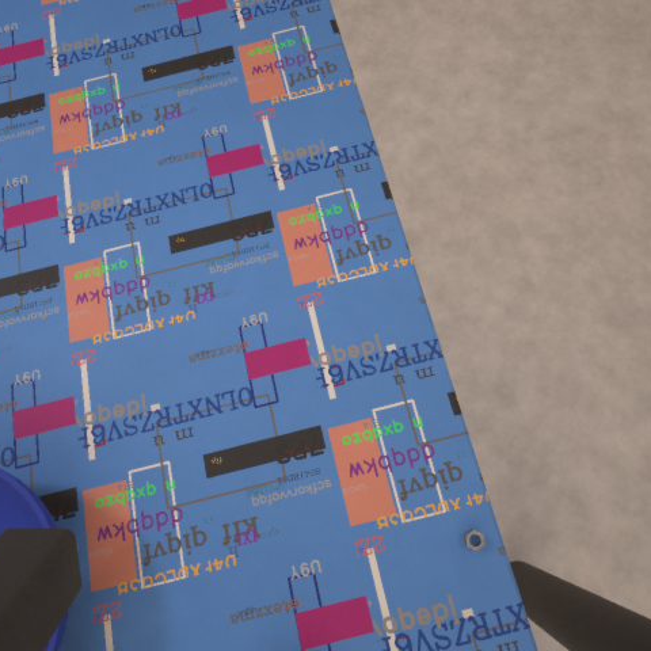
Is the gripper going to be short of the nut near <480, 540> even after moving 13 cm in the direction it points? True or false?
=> True
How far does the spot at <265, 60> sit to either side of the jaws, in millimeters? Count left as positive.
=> 54
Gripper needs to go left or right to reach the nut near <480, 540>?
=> right
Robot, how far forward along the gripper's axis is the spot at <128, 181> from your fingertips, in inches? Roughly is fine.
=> 13
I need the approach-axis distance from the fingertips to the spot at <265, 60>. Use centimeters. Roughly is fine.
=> 38
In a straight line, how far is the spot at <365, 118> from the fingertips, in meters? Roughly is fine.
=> 0.36
